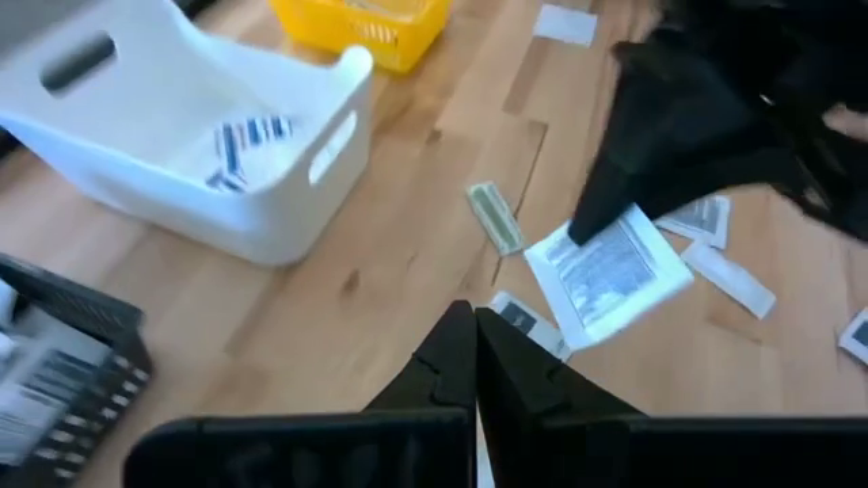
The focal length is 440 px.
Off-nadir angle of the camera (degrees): 34 deg
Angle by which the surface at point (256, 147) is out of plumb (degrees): 88 deg
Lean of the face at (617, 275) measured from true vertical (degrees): 48 deg
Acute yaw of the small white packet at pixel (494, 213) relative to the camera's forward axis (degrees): 27 deg
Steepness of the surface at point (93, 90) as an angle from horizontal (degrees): 80 deg
